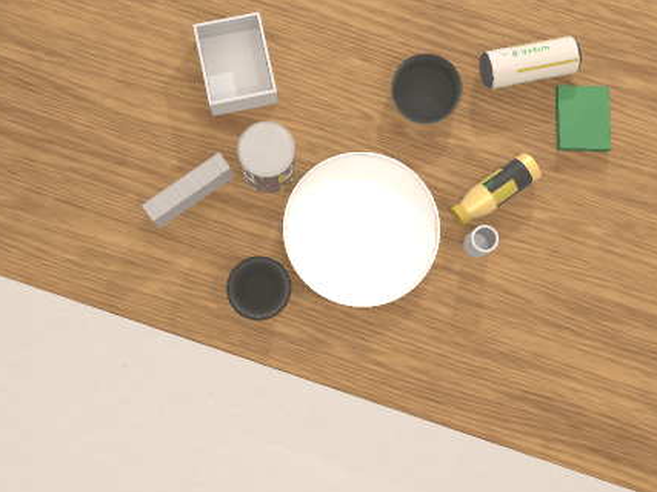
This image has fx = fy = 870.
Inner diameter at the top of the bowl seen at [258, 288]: 77 mm
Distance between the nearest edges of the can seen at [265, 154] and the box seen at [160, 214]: 14 mm
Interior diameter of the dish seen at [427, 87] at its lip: 96 mm
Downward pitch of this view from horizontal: 81°
